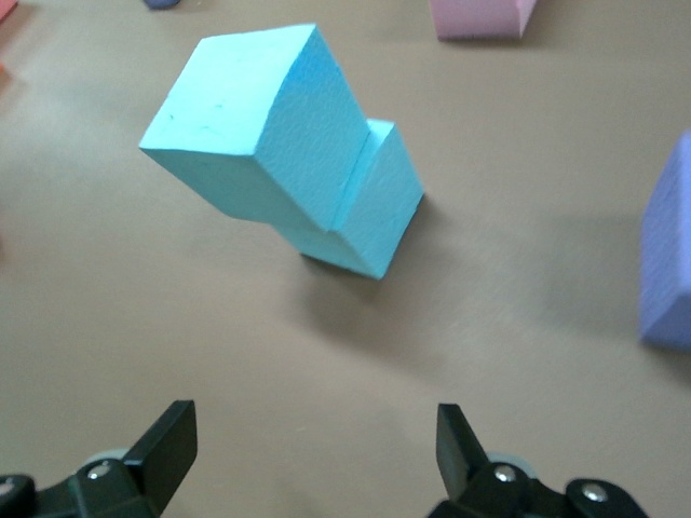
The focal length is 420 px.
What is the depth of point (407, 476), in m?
0.189
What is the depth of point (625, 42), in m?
0.239
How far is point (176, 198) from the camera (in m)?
0.343
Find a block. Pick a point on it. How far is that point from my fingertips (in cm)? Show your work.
Where the fingertips would meet: pixel (320, 412), depth ~ 16.4 cm
Block: pixel (665, 229), depth ~ 15.1 cm
Ahead = object depth - fingertip depth = 15.1 - 16.4 = -1.3 cm
Right of the fingertips ~ 12.6 cm
Down from the fingertips ~ -7.1 cm
Straight-line distance = sqrt(ahead**2 + right**2 + down**2) = sqrt((-1.3)**2 + 12.6**2 + (-7.1)**2) = 14.5 cm
